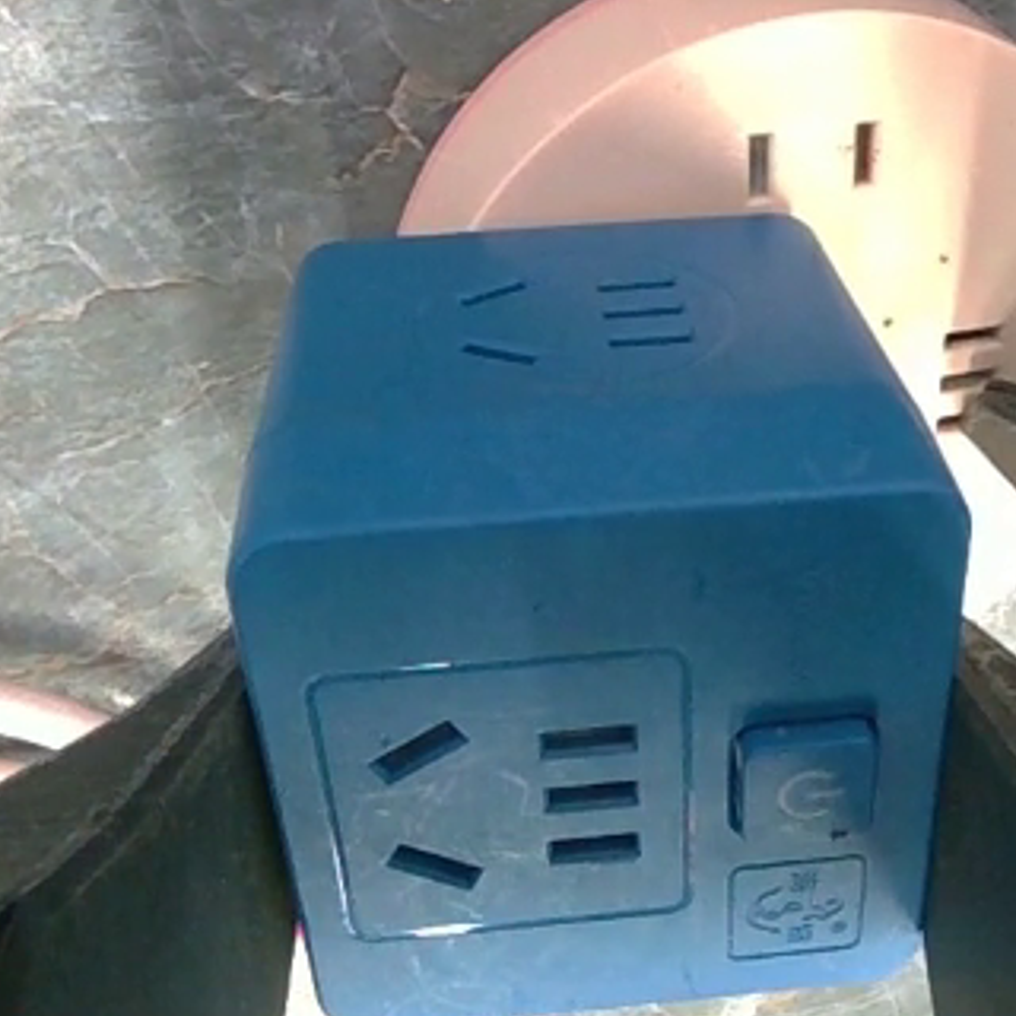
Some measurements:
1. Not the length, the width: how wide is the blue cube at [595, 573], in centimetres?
roughly 5.7 centimetres
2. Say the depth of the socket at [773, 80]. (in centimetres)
roughly 15.0 centimetres
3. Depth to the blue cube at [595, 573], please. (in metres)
roughly 0.107 metres
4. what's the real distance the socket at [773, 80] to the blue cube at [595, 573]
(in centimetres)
roughly 6.9 centimetres
